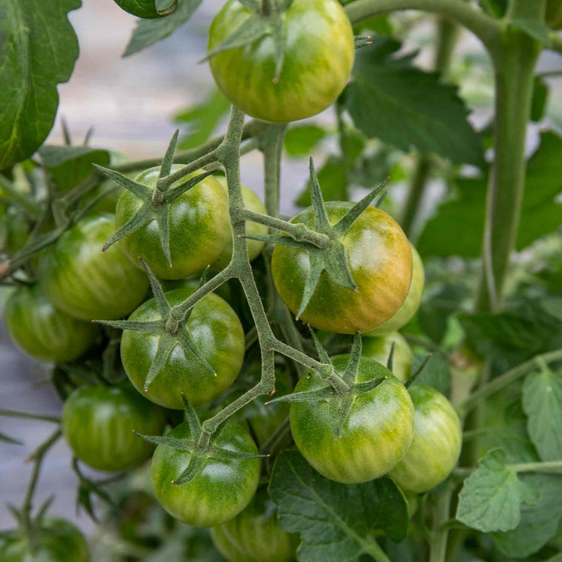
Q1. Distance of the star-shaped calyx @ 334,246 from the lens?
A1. About 10.8 inches

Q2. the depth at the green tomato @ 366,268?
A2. About 11.0 inches

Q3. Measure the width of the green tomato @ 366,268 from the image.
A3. About 1.5 inches

